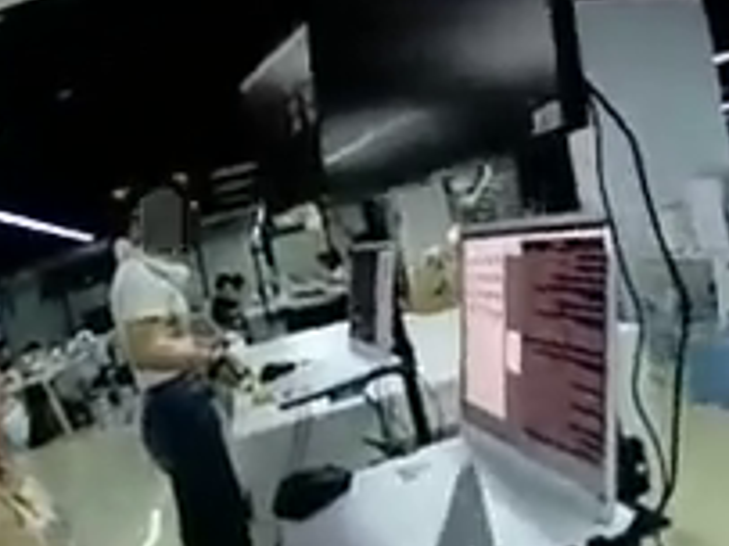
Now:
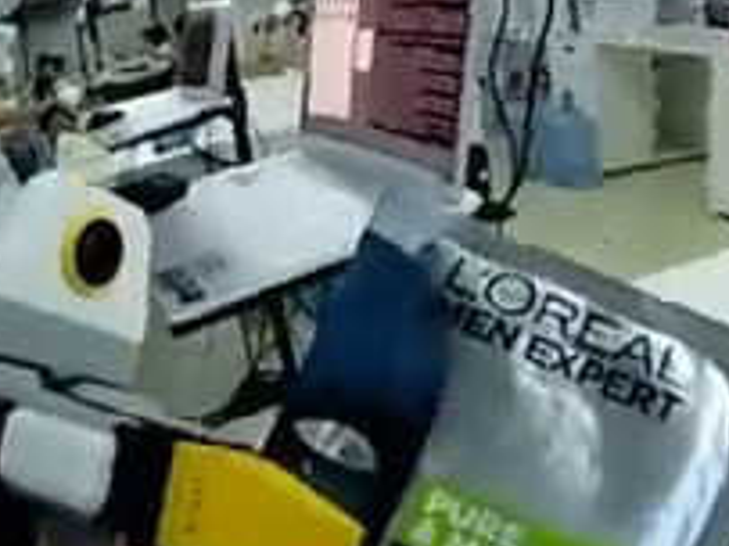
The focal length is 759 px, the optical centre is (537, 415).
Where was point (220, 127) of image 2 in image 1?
[391, 382]
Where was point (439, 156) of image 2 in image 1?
[591, 473]
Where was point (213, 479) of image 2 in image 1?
out of view
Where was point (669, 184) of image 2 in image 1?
out of view
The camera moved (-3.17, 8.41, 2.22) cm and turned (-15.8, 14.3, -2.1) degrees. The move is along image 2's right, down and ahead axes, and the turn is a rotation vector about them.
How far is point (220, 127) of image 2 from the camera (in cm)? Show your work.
In image 1: (391, 382)
Lens distortion: too large to triangulate
Estimated depth: about 152.1 cm
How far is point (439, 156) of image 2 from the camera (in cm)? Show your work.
In image 1: (591, 473)
Lens distortion: too large to triangulate
Estimated depth: about 57.5 cm
